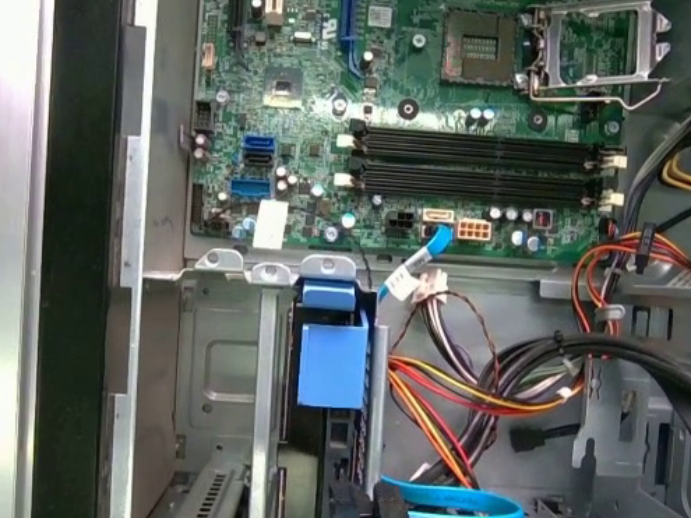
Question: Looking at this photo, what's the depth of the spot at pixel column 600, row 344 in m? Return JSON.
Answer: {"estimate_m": 0.269}

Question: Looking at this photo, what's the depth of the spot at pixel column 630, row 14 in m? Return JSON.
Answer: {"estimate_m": 0.321}

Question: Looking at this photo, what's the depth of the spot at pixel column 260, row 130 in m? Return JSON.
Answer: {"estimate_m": 0.312}

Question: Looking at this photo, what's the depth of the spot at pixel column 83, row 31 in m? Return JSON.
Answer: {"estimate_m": 0.156}

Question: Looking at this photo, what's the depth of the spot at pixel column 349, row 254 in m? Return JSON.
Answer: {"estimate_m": 0.318}

